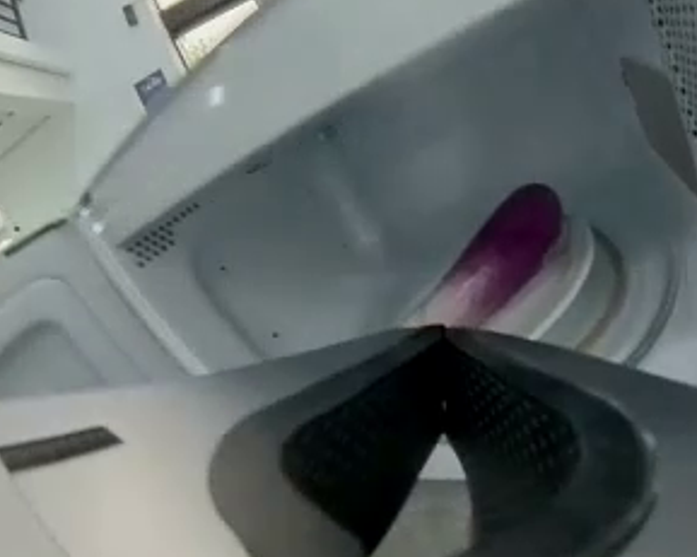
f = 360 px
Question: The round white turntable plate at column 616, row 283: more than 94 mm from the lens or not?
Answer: Yep

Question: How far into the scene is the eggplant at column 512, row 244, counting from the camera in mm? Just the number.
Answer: 217

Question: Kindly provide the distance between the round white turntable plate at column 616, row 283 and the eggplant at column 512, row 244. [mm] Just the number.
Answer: 72

